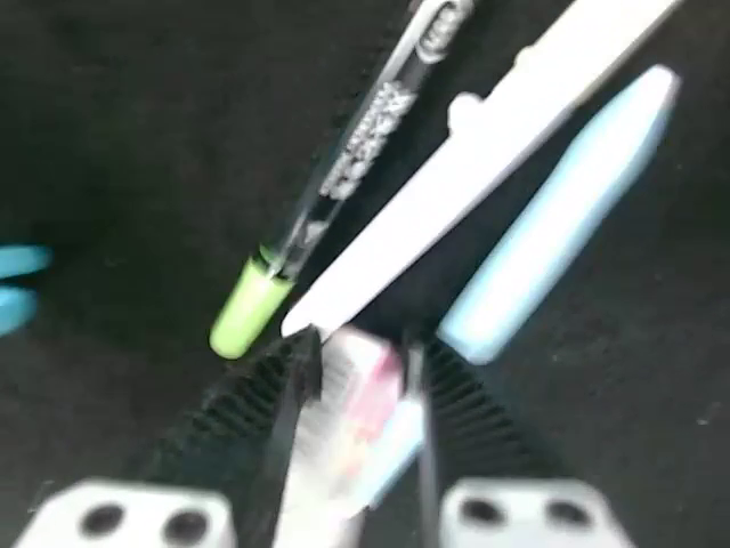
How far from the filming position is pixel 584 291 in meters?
0.12

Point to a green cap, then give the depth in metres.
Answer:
(251, 308), 0.120 metres

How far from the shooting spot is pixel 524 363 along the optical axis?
0.13 metres

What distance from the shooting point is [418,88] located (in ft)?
0.31

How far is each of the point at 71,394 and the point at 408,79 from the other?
12.3 centimetres

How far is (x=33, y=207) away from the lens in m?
0.11

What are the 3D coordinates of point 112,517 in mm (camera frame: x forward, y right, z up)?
(74, -35, -36)

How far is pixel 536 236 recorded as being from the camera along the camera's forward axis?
0.11 metres

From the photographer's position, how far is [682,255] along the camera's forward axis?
114mm

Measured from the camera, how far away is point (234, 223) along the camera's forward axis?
0.11 m

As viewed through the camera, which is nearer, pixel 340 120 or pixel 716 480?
pixel 340 120

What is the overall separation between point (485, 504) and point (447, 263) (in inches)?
2.15

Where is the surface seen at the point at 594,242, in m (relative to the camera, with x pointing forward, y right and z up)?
(0.113, 0.051, 0.005)

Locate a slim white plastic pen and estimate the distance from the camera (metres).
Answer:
(479,143), 0.099 metres

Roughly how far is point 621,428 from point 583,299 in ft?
0.15

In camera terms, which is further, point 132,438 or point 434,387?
point 132,438

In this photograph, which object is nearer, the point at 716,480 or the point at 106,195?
the point at 106,195

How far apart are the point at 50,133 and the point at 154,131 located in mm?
21

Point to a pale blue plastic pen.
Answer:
(559,217)

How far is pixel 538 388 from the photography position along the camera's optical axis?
0.14 metres
